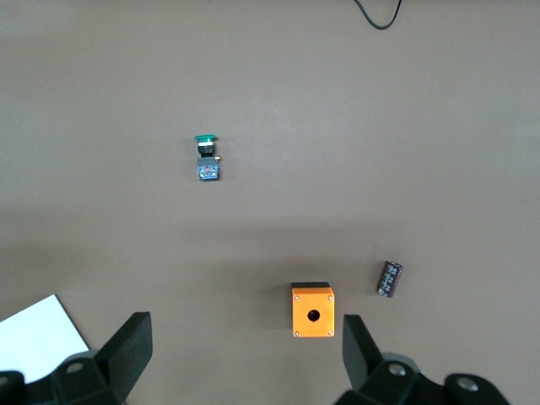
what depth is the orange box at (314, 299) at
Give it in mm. approx. 572 millimetres
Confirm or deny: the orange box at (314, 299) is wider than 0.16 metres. no
